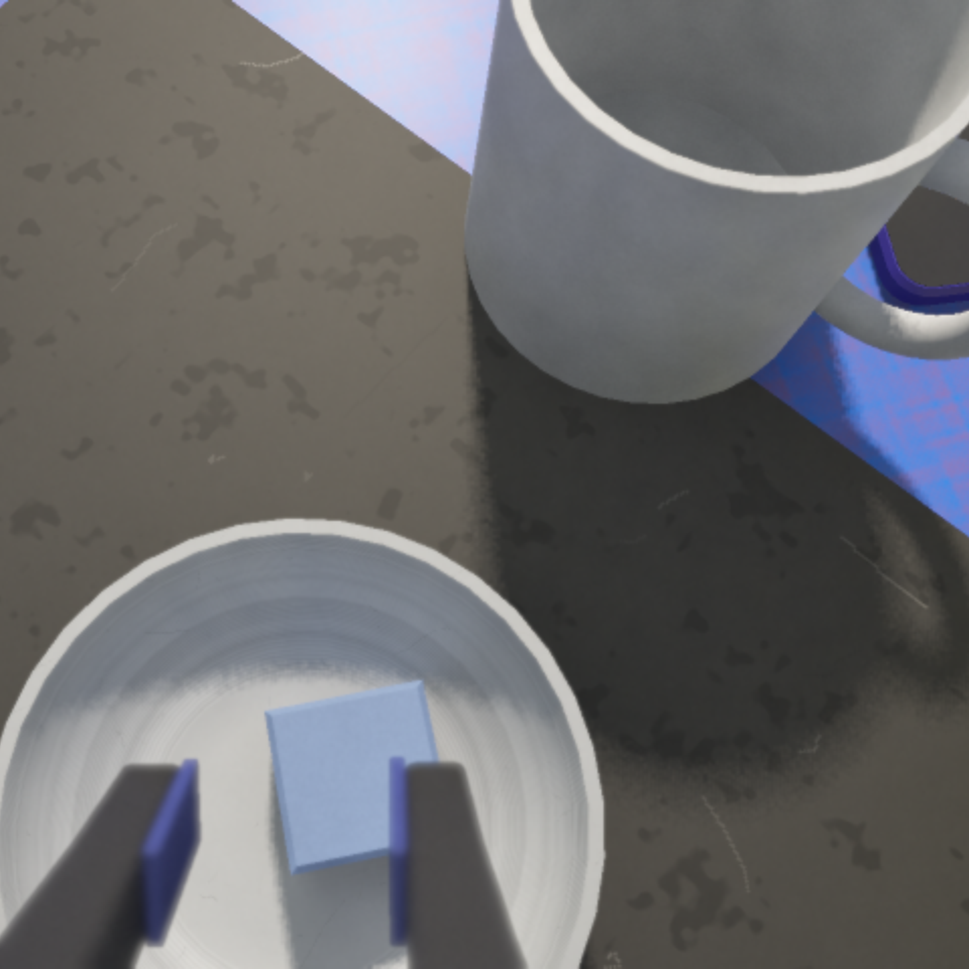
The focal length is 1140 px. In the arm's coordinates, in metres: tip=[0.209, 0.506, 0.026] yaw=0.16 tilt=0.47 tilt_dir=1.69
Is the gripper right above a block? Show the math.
Block: at (344, 770)
Where the gripper would land: (330, 823)
Gap right in the image ≈ 0.003 m
Gap up in the image ≈ 0.011 m
Image right, in the arm's axes = (cos(yaw), sin(yaw)) = (cos(0.16), sin(0.16)) = (0.987, 0.159)
Image up, in the arm's axes = (-sin(yaw), cos(yaw)) = (-0.159, 0.987)
Move = gap right * image right + gap up * image up = 0.003 * (0.987, 0.159) + 0.011 * (-0.159, 0.987) = (0.001, 0.011) m
Goal = tip + move = (0.209, 0.506) + (0.001, 0.011) = (0.210, 0.517) m
Length of the move = sqrt(0.001^2 + 0.011^2) = 0.011 m
Lined up (within 0.02 m)? 0.011 < 0.02, so yes
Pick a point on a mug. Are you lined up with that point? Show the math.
Mug: at (723, 251)
Where the gripper would land: (330, 823)
Gap right in the image ≈ 0.073 m
Gap up in the image ≈ 0.100 m
Image right, in the arm's axes = (cos(yaw), sin(yaw)) = (cos(0.16), sin(0.16)) = (0.987, 0.159)
Image up, in the arm's axes = (-sin(yaw), cos(yaw)) = (-0.159, 0.987)
Move = gap right * image right + gap up * image up = 0.073 * (0.987, 0.159) + 0.100 * (-0.159, 0.987) = (0.056, 0.110) m
Goal = tip + move = (0.209, 0.506) + (0.056, 0.110) = (0.265, 0.616) m
Length of the move = sqrt(0.056^2 + 0.110^2) = 0.123 m
Lined up (within 0.02 m)? 0.123 >= 0.02, so no
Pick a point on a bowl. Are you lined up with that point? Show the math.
Bowl: at (277, 644)
Where the gripper would land: (330, 823)
Gap right in the image ≈ -0.013 m
Gap up in the image ≈ 0.039 m
Image right, in the arm's axes = (cos(yaw), sin(yaw)) = (cos(0.16), sin(0.16)) = (0.987, 0.159)
Image up, in the arm's axes = (-sin(yaw), cos(yaw)) = (-0.159, 0.987)
Move = gap right * image right + gap up * image up = -0.013 * (0.987, 0.159) + 0.039 * (-0.159, 0.987) = (-0.019, 0.036) m
Goal = tip + move = (0.209, 0.506) + (-0.019, 0.036) = (0.190, 0.542) m
Length of the move = sqrt((-0.019)^2 + 0.036^2) = 0.041 m
Lined up (within 0.02 m)? 0.041 >= 0.02, so no
